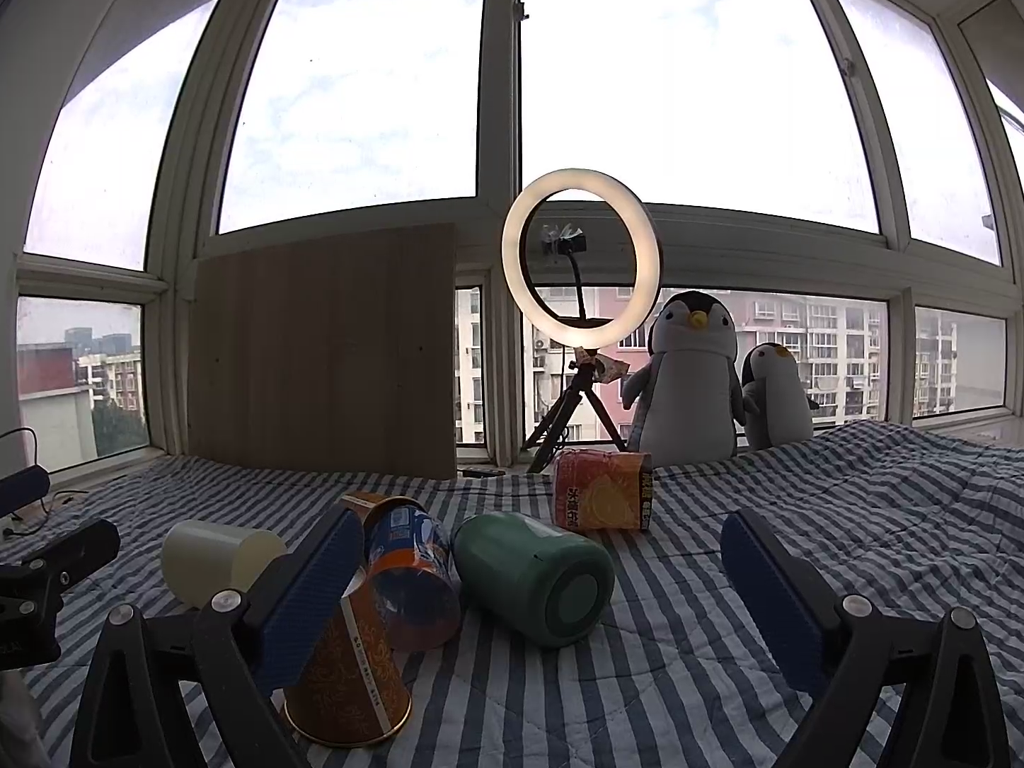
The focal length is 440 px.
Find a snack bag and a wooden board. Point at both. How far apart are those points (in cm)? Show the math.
Snack bag: pixel (599, 488), depth ≈ 40.4 cm
Wooden board: pixel (319, 348), depth ≈ 64.8 cm
Gap across the image ≈ 44.5 cm
Depth gap = 64.8 - 40.4 = 24.4 cm
Distance = sqrt(gap across the image^2 + depth gap^2) = sqrt(44.5^2 + 24.4^2) = 50.8 cm
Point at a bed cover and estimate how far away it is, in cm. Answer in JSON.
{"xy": [673, 709], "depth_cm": 17.5}
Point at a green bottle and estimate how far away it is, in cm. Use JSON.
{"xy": [543, 578], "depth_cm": 23.6}
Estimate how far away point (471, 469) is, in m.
0.68
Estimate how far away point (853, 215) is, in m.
0.76
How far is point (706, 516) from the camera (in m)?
0.44
